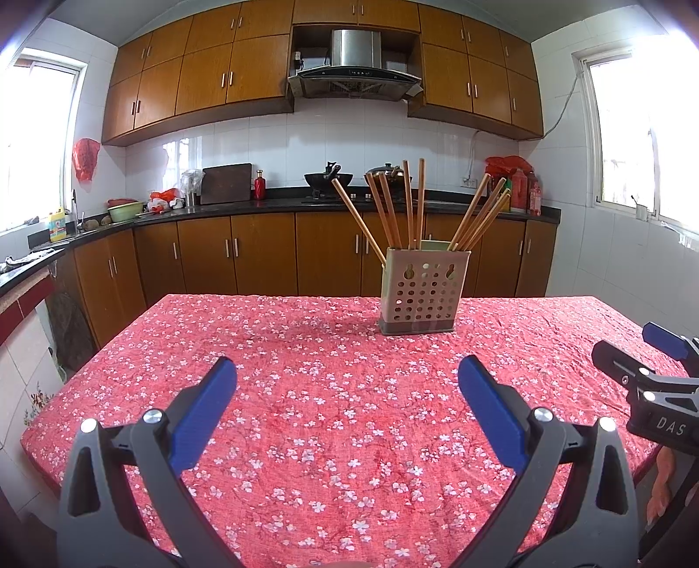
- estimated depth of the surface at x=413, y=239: 360mm
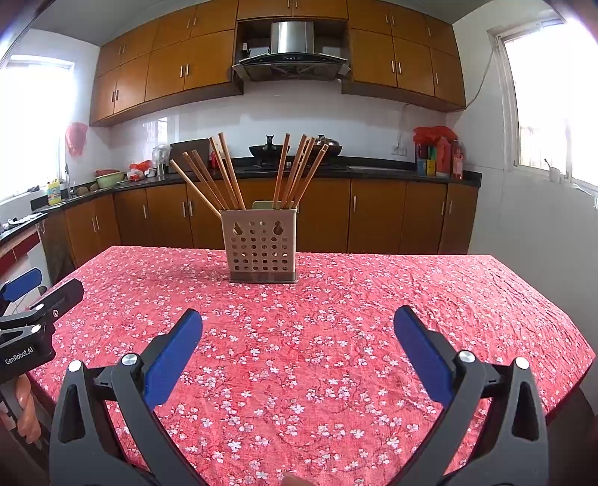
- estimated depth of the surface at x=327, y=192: 1476mm
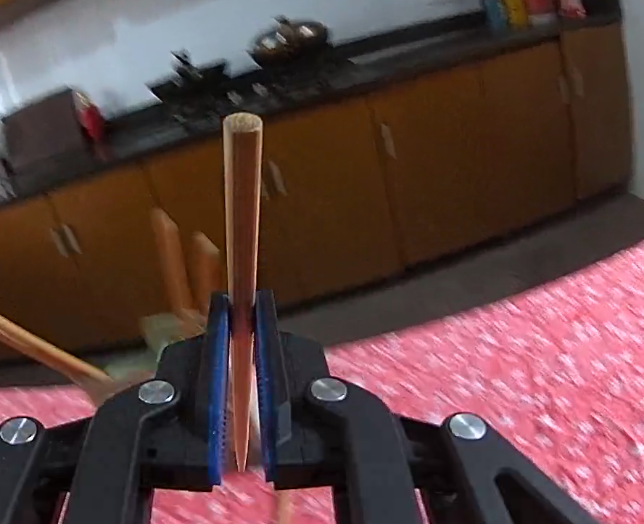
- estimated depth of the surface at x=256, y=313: 112mm
